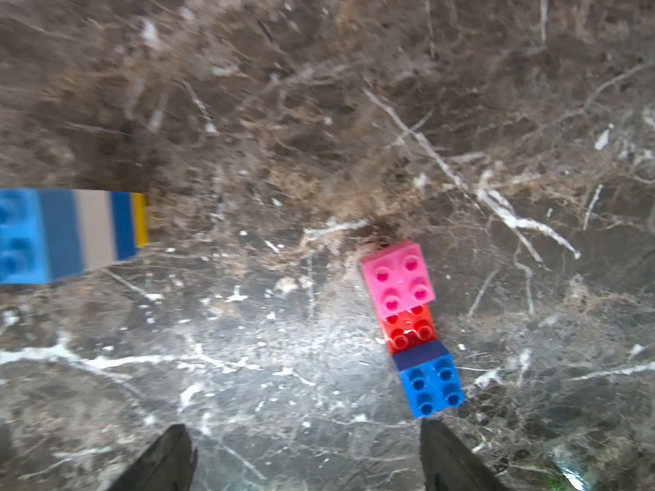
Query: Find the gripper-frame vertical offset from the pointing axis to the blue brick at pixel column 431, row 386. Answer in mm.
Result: down by 51
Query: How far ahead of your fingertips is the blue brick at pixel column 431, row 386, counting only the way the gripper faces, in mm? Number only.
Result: 68
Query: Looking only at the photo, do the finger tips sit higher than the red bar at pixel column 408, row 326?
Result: No.
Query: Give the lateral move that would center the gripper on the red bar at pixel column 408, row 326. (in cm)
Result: right by 6.3
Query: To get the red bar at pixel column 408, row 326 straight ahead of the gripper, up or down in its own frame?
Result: down
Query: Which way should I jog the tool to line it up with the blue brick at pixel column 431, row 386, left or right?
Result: right
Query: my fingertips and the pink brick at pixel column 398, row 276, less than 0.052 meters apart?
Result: No.
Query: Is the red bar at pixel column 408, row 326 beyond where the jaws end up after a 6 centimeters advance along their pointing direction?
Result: Yes.
